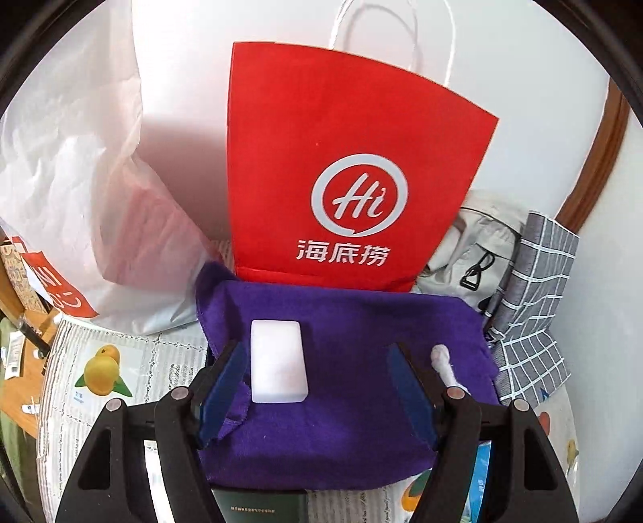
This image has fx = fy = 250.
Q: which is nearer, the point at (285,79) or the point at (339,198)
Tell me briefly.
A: Closer: the point at (285,79)
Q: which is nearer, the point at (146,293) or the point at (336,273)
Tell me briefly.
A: Closer: the point at (146,293)
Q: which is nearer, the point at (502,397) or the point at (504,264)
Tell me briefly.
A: Closer: the point at (502,397)
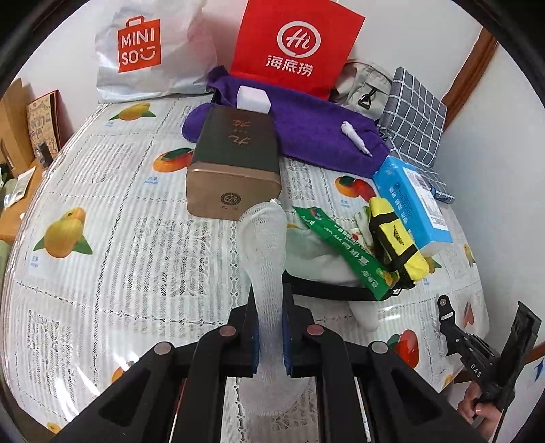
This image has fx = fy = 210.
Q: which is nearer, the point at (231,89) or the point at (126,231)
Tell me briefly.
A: Closer: the point at (126,231)
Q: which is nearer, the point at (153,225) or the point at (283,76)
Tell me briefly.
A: Closer: the point at (153,225)
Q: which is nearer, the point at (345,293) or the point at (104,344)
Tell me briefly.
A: Closer: the point at (104,344)
